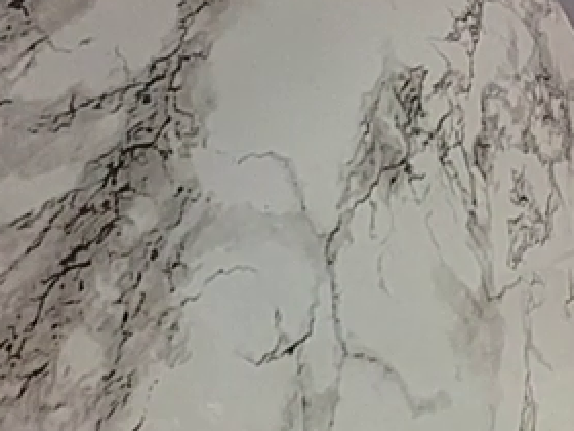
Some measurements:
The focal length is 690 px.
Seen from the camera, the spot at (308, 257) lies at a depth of 21.5 centimeters.
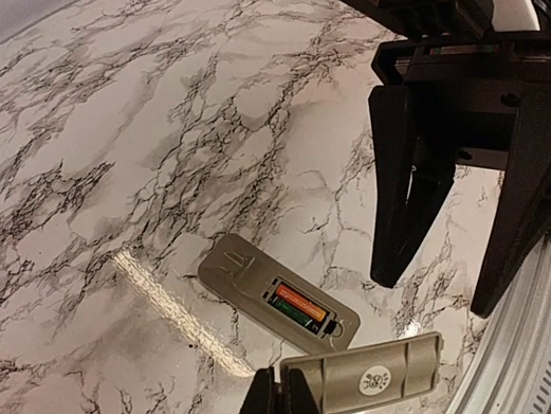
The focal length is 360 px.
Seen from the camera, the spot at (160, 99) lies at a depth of 36.7 centimeters.
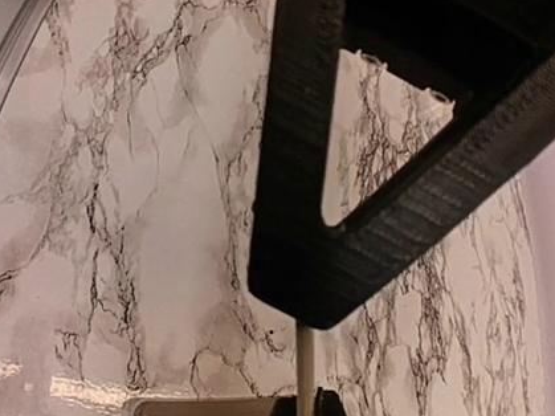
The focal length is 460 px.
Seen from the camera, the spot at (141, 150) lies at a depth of 28.6 centimeters.
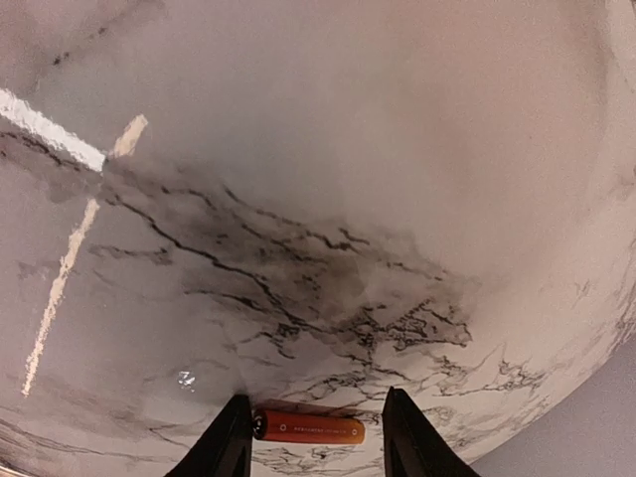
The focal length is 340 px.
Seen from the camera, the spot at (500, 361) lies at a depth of 12.5 centimeters.
